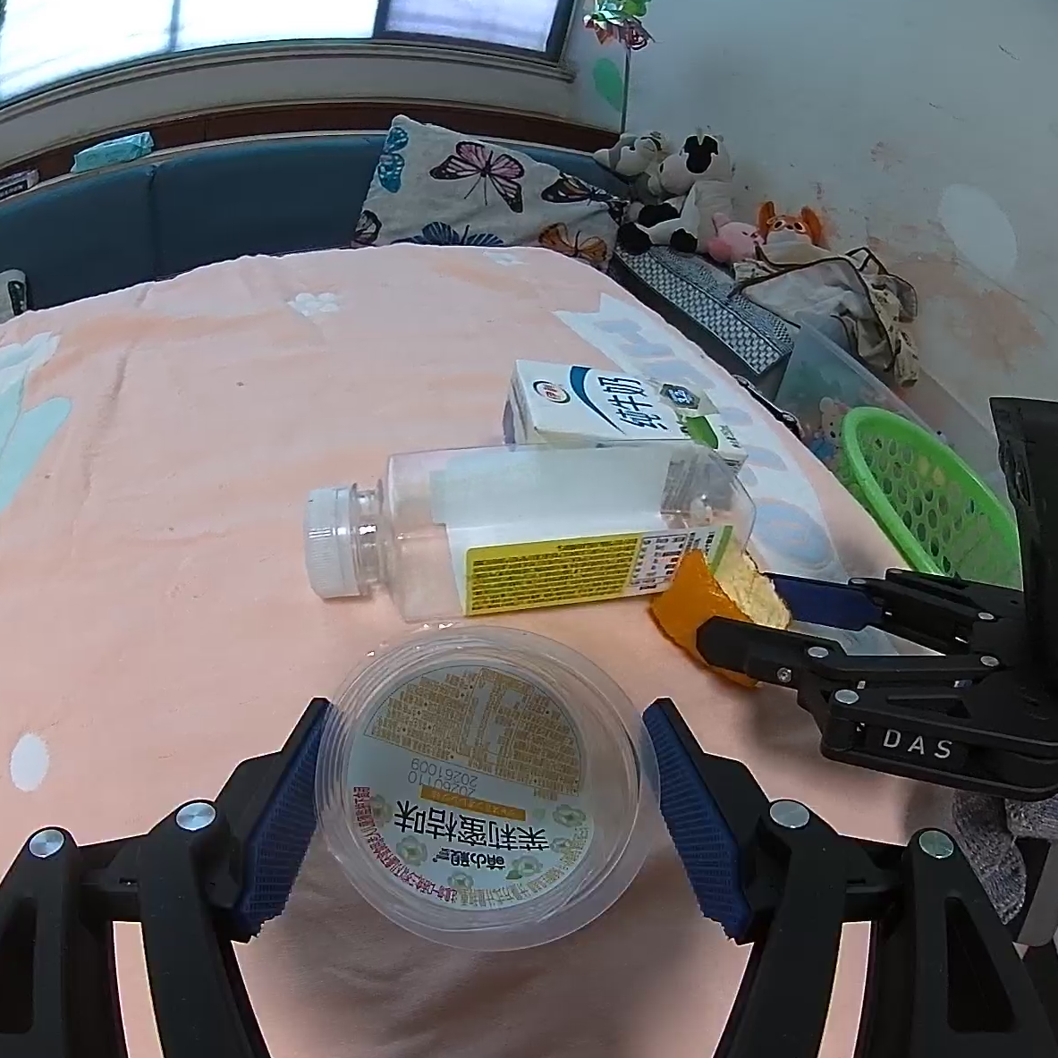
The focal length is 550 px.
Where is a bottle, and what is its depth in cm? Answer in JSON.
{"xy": [467, 529], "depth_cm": 18.8}
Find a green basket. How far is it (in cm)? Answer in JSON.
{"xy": [948, 526], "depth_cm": 41.9}
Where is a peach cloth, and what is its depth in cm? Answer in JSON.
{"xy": [139, 619], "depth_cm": 17.9}
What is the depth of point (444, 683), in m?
0.116
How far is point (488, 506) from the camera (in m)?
0.197
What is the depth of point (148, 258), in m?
0.862
